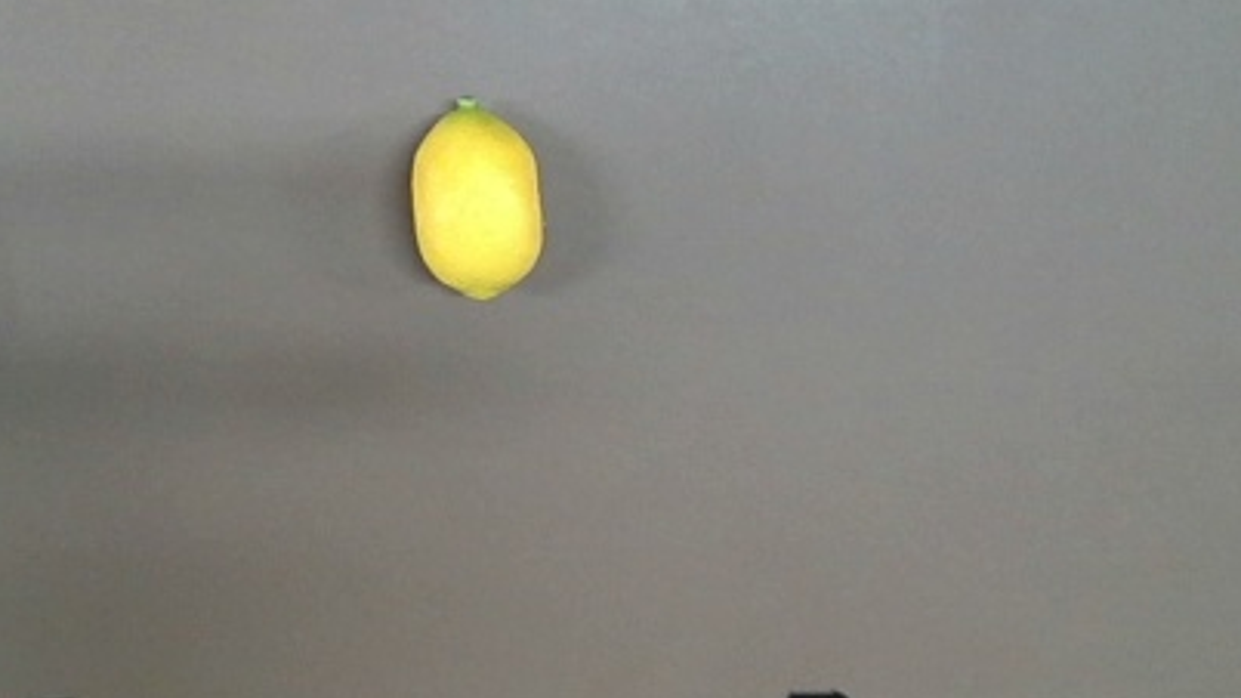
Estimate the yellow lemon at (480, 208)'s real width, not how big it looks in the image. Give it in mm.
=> 56
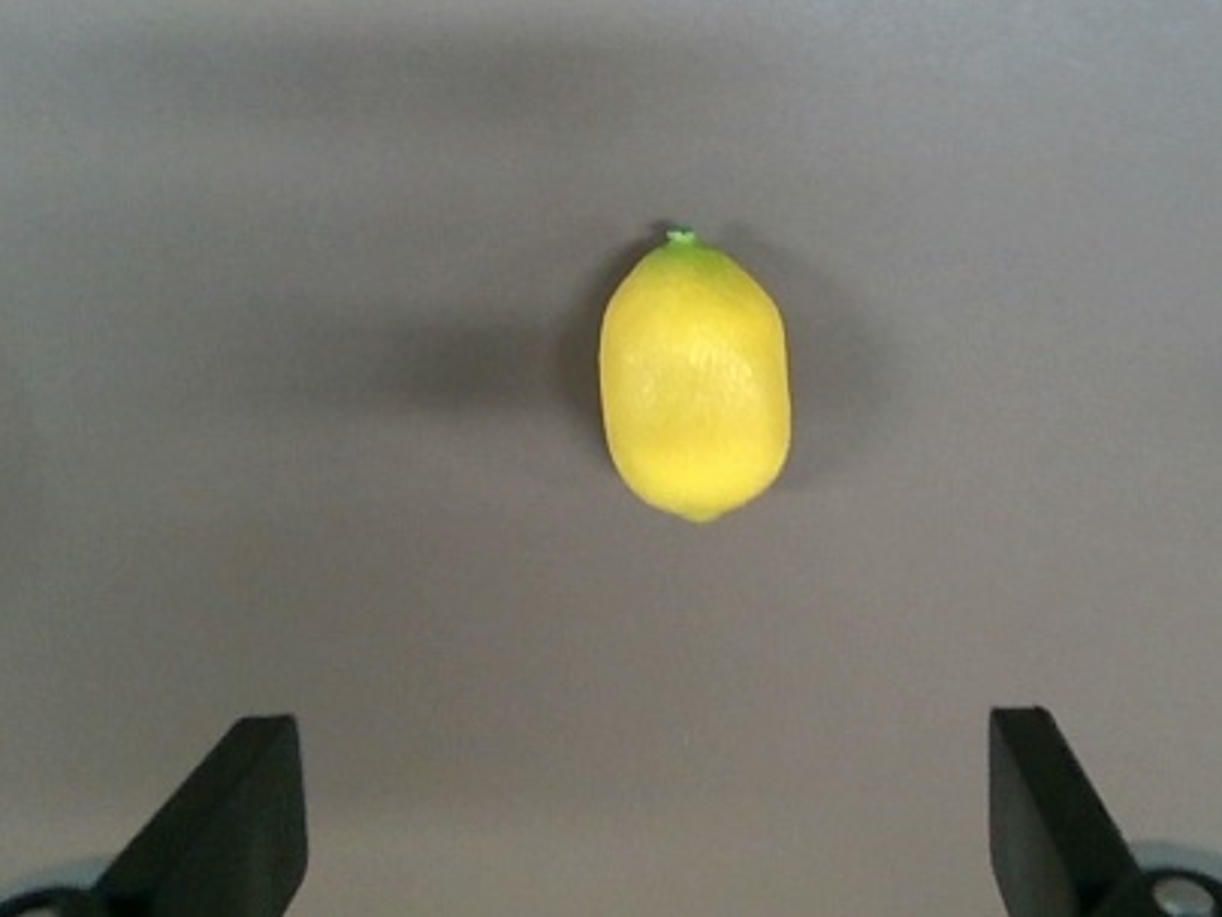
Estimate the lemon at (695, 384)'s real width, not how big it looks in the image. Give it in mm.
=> 56
